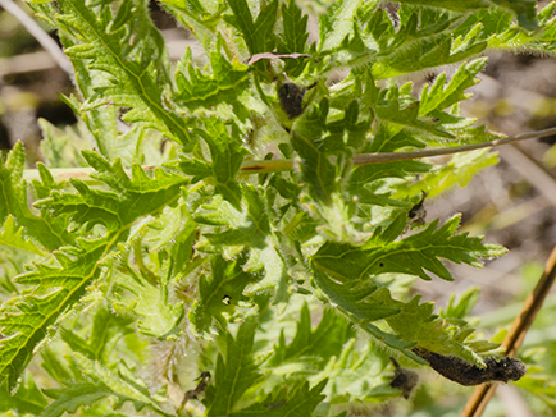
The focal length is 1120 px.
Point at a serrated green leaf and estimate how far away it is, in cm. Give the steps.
Position in the image: (406, 253)
Edges: (314, 264), (498, 246)
Apparent span = √((498 − 314)² + (264 − 246)²) = 185 px
True span ≈ 3.2 cm
Distance = focal length × true span ÷ apparent span = 1120 × 3.2 ÷ 185 = 19.4 cm
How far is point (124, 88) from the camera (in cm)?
18.8
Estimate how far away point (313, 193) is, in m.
0.17
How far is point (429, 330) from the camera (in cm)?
18.6
